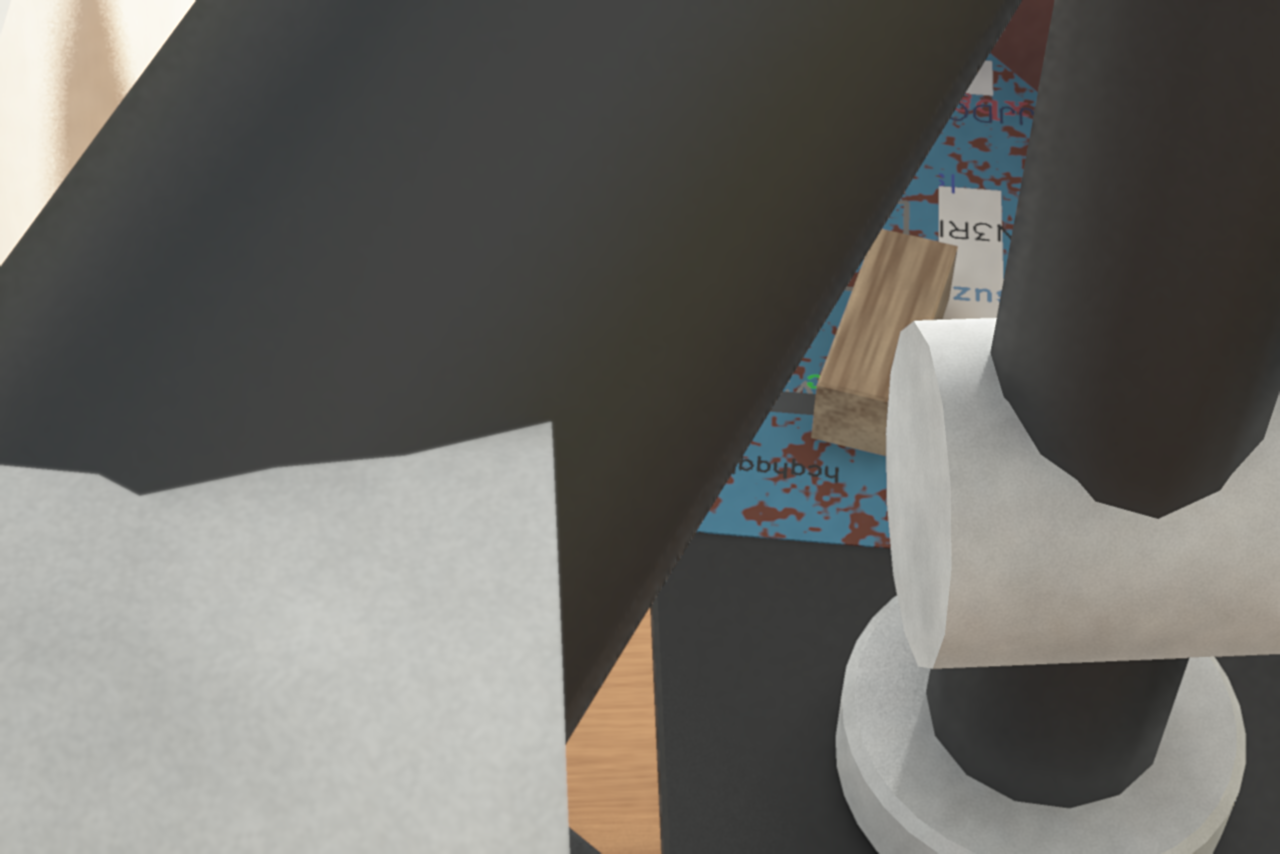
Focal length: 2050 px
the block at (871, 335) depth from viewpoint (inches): 33.0
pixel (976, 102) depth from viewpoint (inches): 39.3
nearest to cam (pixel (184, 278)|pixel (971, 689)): pixel (184, 278)
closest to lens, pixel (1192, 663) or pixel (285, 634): pixel (285, 634)
